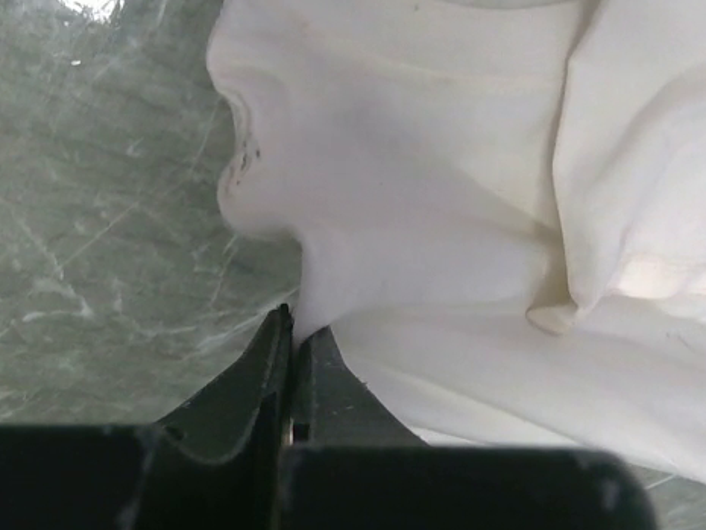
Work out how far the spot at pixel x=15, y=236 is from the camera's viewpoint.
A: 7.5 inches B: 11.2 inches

A: 7.5 inches

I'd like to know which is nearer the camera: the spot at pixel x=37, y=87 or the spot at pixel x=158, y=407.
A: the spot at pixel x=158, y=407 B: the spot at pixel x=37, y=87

B: the spot at pixel x=37, y=87

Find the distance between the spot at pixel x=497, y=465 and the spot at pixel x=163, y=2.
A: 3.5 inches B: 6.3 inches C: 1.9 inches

B: 6.3 inches

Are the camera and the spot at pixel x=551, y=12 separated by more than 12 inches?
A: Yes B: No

B: No

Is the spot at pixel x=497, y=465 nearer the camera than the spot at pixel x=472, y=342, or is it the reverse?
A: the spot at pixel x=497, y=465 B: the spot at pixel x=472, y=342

A: the spot at pixel x=497, y=465

